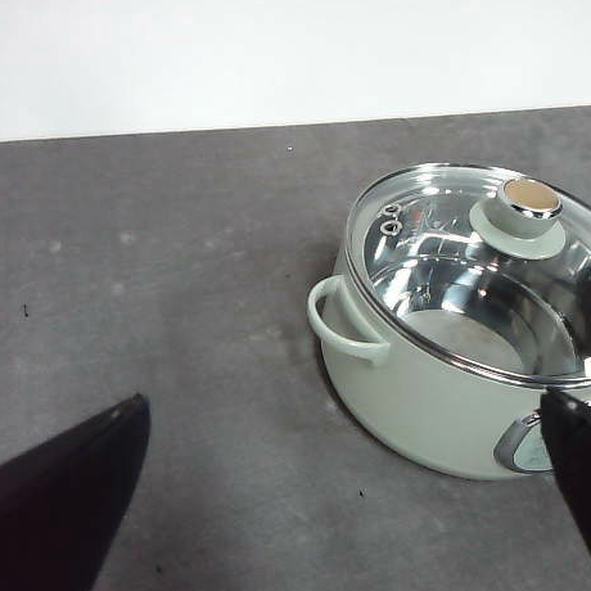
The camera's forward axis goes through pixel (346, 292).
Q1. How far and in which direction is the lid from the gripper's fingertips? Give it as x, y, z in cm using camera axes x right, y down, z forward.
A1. 14.5, -3.9, 38.8

